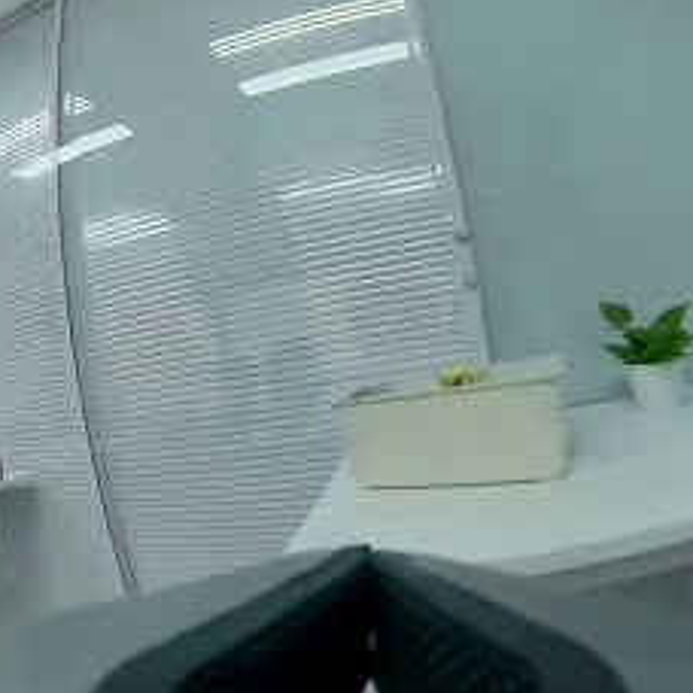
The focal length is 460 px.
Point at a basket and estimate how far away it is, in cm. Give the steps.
Position in the image: (460, 427)
Edge pixels: (346, 433), (564, 417)
Size in the image = sqrt((564 - 346)^2 + (433 - 417)^2) = 219 px
True size ≈ 31.7 cm
Distance = focal length * true size / size in the image = 460 * 31.7 / 219 = 66.6 cm
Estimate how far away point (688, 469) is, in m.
0.499
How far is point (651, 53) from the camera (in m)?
0.972
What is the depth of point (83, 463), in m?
1.138
